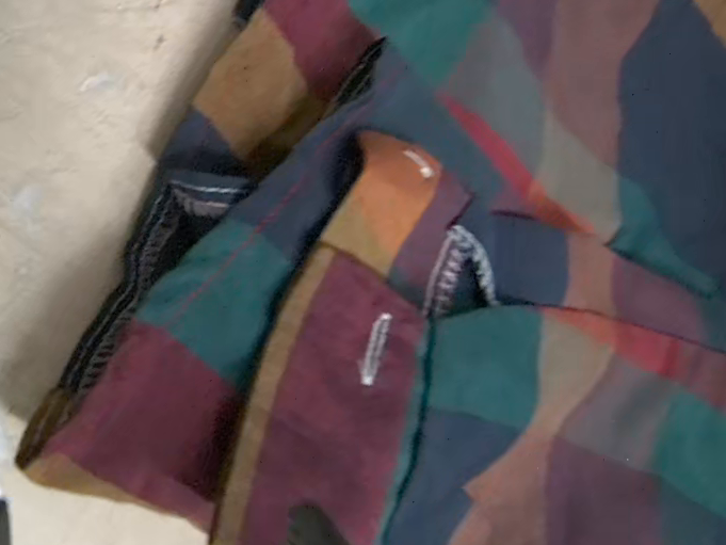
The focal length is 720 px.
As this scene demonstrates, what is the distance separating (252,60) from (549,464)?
168 mm

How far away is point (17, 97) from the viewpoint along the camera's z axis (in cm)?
16.4

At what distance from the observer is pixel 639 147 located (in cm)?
35.7

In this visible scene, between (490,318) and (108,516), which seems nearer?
(108,516)

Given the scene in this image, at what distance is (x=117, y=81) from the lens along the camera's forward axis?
0.184 metres

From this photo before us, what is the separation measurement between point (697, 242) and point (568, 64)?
107 mm

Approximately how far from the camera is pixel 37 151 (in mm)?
169

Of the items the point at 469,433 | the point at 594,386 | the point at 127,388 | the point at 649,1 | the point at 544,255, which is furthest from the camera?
the point at 649,1

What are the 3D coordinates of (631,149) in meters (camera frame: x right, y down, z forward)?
(0.109, -0.053, 0.354)

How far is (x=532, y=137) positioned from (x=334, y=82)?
9.9 cm

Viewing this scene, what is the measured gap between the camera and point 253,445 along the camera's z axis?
0.601 feet

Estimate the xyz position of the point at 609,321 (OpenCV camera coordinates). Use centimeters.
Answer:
(8.4, 1.3, 30.9)

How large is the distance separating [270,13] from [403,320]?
3.52 inches

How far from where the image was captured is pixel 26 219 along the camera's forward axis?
16.8cm

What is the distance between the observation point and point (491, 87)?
267 mm

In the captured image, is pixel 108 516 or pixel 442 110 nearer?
pixel 108 516

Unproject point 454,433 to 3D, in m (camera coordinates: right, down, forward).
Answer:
(0.022, 0.041, 0.233)

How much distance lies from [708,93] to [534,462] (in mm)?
209

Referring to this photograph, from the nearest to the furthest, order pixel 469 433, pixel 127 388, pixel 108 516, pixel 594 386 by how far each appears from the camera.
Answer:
pixel 127 388, pixel 108 516, pixel 469 433, pixel 594 386

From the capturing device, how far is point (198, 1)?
201mm

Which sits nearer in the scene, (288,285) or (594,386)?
(288,285)

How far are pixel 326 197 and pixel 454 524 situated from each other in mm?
104

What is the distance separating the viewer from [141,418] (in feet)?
0.562
